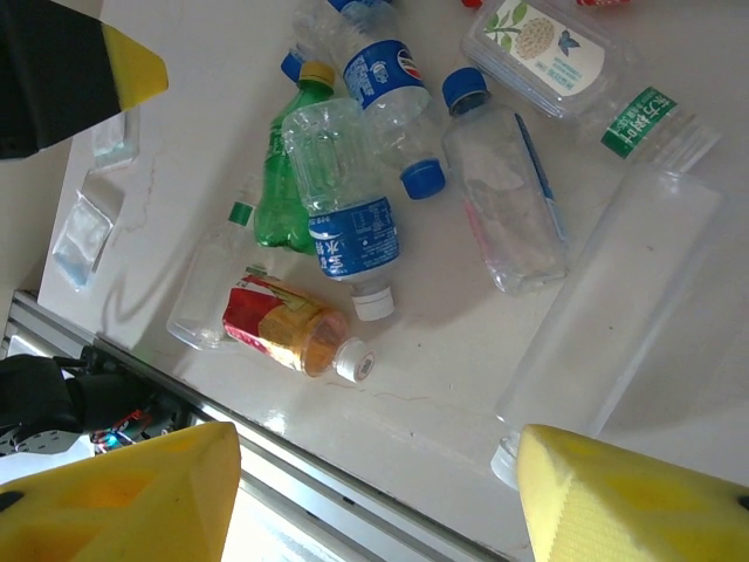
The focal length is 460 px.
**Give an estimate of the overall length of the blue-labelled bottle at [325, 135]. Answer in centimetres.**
Roughly 16.2 centimetres.

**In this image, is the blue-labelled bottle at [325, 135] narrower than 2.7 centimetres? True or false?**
False.

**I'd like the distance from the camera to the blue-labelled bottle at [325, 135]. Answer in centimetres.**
Roughly 31.7 centimetres.

